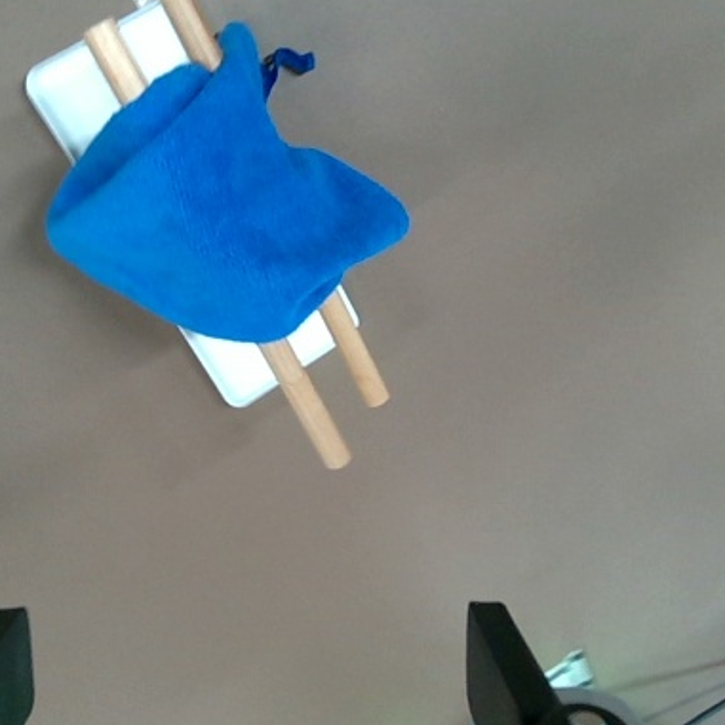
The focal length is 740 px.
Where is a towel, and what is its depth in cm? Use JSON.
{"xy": [223, 227], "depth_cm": 31.9}
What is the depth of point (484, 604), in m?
0.143
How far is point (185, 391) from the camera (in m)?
0.485
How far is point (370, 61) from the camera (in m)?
0.468
